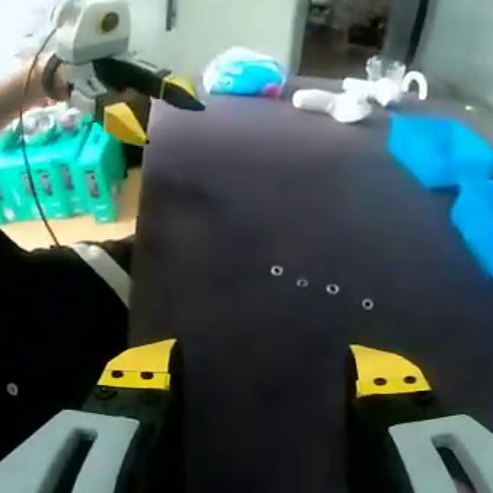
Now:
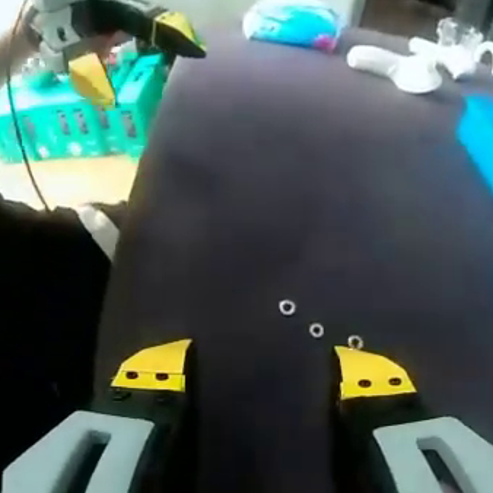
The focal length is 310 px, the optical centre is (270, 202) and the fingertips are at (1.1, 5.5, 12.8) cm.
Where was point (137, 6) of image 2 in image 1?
[147, 67]
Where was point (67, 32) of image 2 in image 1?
[95, 84]
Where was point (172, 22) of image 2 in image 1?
[177, 81]
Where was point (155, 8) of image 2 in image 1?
[161, 69]
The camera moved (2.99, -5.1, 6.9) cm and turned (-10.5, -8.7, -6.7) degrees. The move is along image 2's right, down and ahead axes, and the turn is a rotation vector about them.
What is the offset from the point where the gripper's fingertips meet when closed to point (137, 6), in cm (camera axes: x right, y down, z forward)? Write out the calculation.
Match in image 1: (147, 67)
Lens distortion: too large to triangulate
Depth by eye ≈ 19.5 cm
Right of the camera ≈ -10.7 cm
Down from the camera ≈ -15.7 cm
Offset = (right, down, depth) - fingertips = (-10.7, -15.7, 19.5) - (1.1, 5.5, 12.8) = (-11.8, -21.2, 6.7) cm
Would the fingertips close on that exact spot? no
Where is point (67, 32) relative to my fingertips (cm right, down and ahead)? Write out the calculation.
Match in image 1: (95, 84)
Lens distortion: too large to triangulate
Depth by eye ≈ 16.7 cm
Right of the camera ≈ -15.1 cm
Down from the camera ≈ -12.6 cm
Offset = (right, down, depth) - fingertips = (-15.1, -12.6, 16.7) - (1.1, 5.5, 12.8) = (-16.2, -18.1, 3.9) cm
Would the fingertips close on that exact spot? no
